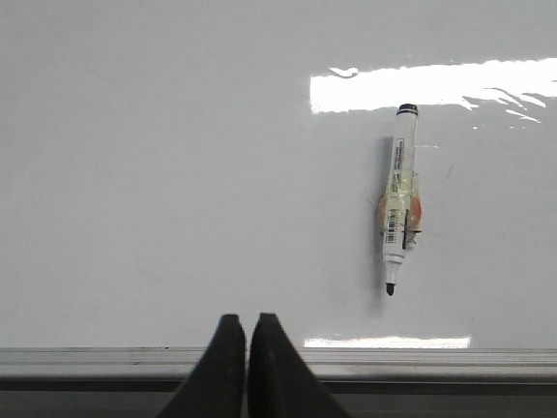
Lateral offset, tool tip to the marker? Give it in meters.
0.105 right
How far ahead, along the approach direction, is the marker from the gripper fingers? Give it in meters. Just the number.
0.206
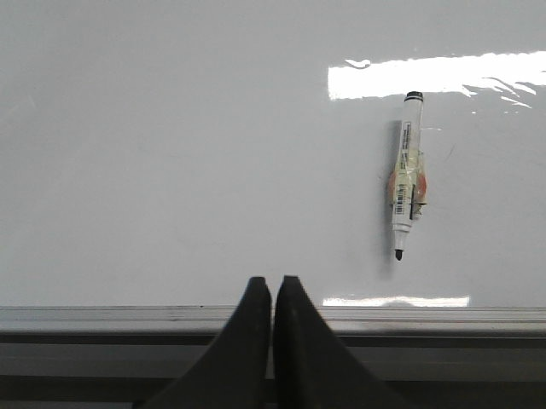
Lateral offset, tool tip to the marker? Give it in meters.
0.104 right
How far ahead, along the approach direction, is the marker from the gripper fingers? Give it in meters. Just the number.
0.201
